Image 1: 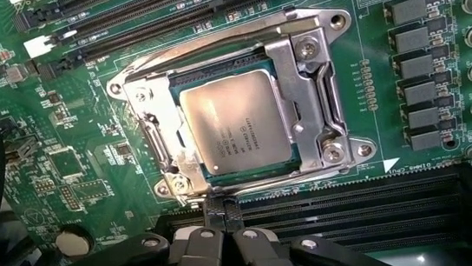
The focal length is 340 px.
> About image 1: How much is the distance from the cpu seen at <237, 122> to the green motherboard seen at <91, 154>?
About 8 cm
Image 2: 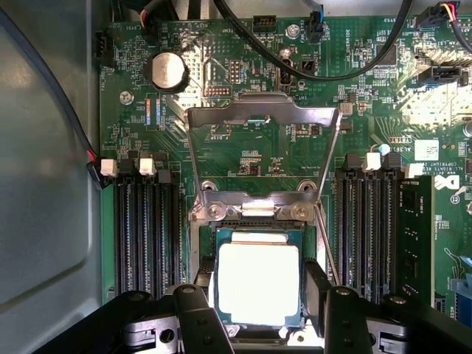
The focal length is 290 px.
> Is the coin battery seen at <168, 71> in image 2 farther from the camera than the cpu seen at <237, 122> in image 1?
Yes
